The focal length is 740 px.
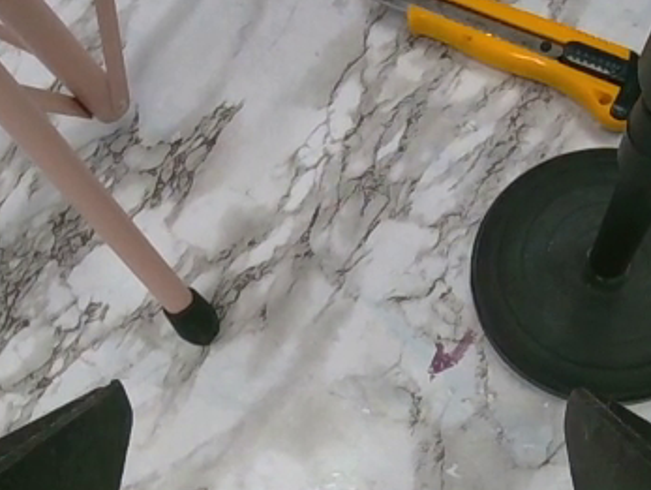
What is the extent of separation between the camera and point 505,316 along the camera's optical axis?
0.308 meters

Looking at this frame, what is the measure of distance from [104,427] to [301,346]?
204mm

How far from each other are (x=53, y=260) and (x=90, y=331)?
0.046 m

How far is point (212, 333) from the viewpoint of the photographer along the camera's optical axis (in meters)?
0.342

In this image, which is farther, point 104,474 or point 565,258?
point 565,258

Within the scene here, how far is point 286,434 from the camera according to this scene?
1.060 feet

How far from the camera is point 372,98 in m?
0.376

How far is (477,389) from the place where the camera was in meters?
0.312

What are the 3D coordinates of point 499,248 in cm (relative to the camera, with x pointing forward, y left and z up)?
(32.0, -7.7, -0.2)

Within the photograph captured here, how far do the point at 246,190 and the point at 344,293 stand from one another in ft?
0.246

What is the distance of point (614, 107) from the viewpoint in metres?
0.327

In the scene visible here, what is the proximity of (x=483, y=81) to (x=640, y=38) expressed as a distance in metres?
0.079

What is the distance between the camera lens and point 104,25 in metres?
0.349

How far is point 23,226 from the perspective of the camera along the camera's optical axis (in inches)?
15.47

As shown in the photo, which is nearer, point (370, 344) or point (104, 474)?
point (104, 474)

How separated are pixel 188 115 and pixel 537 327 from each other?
211 millimetres

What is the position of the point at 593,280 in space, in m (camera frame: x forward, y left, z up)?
(0.301, -0.113, -0.015)

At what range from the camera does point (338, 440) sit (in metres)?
0.317

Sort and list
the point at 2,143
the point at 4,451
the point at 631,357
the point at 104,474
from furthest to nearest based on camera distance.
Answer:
the point at 2,143, the point at 631,357, the point at 104,474, the point at 4,451

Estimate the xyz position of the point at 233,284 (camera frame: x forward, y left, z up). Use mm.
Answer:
(355, 44, -19)

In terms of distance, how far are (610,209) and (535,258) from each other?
64 mm

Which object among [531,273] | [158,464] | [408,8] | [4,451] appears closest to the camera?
[4,451]

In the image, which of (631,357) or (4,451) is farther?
(631,357)
